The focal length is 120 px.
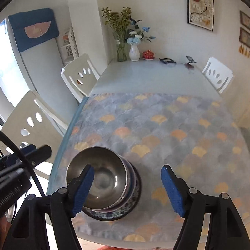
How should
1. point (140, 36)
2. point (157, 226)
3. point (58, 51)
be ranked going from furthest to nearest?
point (58, 51), point (140, 36), point (157, 226)

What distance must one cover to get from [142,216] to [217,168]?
0.901 feet

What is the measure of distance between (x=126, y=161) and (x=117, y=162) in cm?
2.0

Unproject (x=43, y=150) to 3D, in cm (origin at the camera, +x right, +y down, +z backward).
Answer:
(-10.1, 2.9, -12.0)

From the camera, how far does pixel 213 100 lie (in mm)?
494

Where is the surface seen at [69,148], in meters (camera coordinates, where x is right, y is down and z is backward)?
(-0.191, 0.079, -0.374)

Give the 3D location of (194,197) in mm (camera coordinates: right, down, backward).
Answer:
(49, 49, -60)

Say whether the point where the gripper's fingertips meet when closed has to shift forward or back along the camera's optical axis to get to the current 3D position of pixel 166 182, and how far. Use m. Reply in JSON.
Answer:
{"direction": "back", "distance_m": 0.028}

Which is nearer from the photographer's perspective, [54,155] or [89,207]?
[89,207]

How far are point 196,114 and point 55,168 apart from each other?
576 mm

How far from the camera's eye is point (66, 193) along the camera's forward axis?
68mm

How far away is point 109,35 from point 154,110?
827mm

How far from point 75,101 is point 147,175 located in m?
1.424

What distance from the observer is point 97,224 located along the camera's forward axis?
8.47 inches

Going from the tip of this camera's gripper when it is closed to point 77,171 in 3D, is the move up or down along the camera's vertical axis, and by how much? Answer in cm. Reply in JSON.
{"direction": "down", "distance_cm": 4.2}

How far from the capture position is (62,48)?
0.926 metres

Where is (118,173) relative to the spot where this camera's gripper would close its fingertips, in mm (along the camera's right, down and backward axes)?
(-15, 41, -84)

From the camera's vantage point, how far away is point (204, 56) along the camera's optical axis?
2.597 ft

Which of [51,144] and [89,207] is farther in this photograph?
[51,144]

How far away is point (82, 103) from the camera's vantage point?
53.9 centimetres

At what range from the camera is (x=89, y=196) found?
19.2cm

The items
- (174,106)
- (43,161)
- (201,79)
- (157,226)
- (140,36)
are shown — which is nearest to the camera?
(43,161)

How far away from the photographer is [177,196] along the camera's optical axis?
0.235ft

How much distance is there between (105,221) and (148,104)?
0.451m

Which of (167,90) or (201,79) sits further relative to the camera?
(201,79)

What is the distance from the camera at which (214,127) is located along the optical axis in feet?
1.259

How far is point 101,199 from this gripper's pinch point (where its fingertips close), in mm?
118
